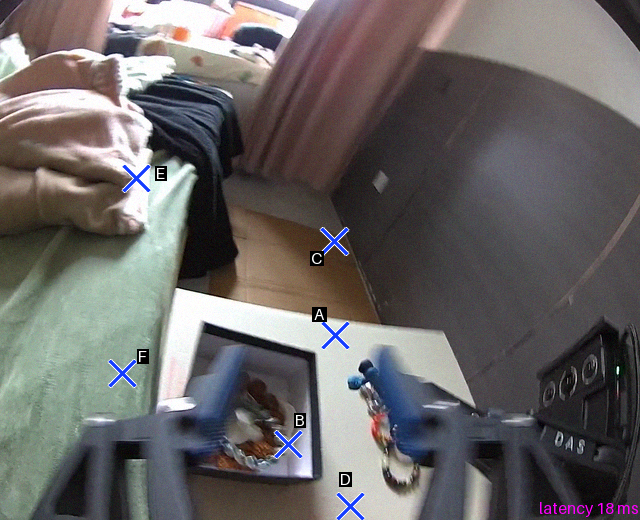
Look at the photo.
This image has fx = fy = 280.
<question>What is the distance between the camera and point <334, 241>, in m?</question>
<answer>1.422 metres</answer>
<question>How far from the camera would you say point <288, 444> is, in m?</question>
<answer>0.192 metres</answer>
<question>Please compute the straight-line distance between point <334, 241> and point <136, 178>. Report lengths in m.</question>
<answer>1.135 metres</answer>
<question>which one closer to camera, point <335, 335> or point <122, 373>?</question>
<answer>Point <122, 373></answer>
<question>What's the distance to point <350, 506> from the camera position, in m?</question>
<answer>0.180 metres</answer>
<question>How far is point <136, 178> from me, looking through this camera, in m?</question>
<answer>0.342 metres</answer>
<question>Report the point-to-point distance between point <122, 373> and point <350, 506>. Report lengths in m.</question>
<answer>0.241 metres</answer>
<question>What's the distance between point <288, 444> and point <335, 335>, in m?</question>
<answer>0.165 metres</answer>
